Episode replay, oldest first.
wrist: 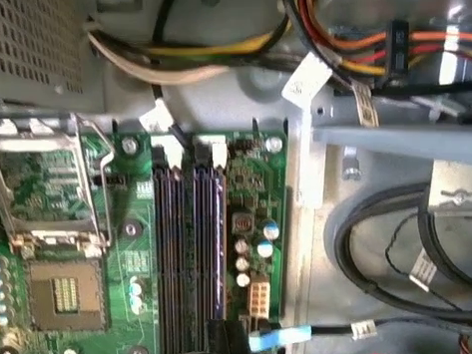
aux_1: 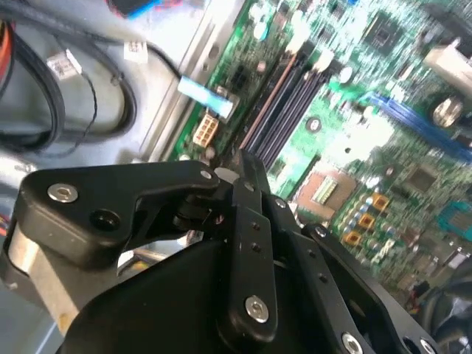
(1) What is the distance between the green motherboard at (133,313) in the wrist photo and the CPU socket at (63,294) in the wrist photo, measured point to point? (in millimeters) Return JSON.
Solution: {"result_mm": 40}
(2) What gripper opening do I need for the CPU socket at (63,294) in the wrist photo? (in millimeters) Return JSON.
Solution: {"result_mm": 41}
